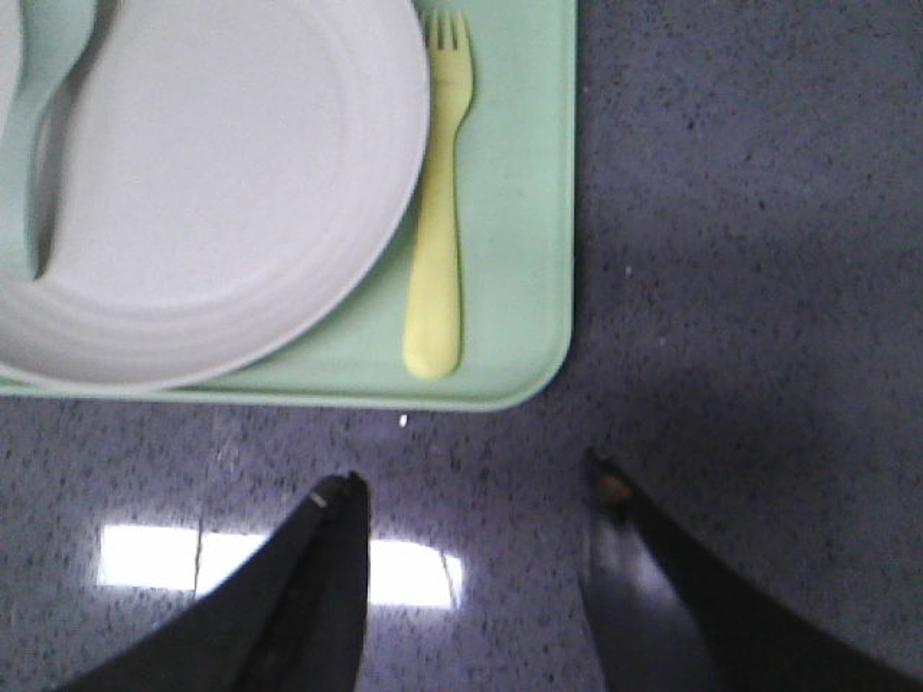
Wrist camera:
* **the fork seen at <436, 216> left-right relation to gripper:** Left
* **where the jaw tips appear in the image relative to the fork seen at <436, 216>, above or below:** Below
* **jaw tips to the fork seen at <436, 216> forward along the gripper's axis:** 0.181 m
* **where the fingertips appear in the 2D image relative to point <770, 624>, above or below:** Above
